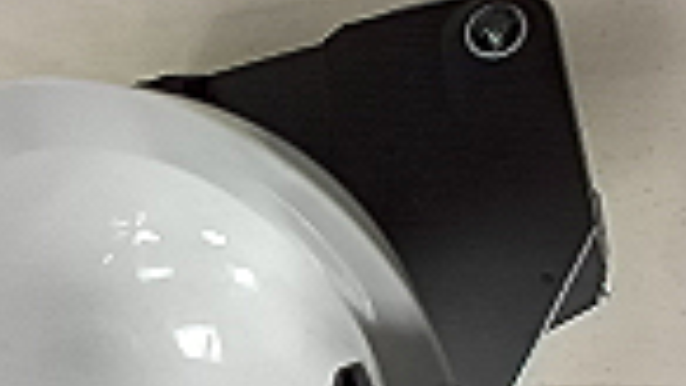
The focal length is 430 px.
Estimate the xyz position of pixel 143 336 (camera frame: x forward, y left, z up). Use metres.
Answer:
(0.160, 0.077, -0.056)

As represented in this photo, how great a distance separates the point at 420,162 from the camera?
1.327 ft

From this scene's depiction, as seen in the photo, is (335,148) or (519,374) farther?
(335,148)

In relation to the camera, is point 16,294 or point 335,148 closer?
point 16,294

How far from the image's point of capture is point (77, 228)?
15.5 centimetres

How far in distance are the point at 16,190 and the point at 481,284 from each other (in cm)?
33.9

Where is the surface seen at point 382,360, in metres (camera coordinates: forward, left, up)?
(0.146, -0.014, -0.057)

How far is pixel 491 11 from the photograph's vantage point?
397 mm

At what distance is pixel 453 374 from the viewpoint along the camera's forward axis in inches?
14.44

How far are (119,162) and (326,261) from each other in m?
0.080

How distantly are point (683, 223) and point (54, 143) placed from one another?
715 mm

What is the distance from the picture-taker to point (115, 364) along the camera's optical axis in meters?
0.160

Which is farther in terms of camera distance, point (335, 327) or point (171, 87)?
point (171, 87)

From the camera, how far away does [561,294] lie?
0.356m

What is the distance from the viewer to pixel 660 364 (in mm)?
590

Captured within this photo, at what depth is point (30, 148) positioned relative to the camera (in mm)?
143

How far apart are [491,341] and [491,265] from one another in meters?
0.063
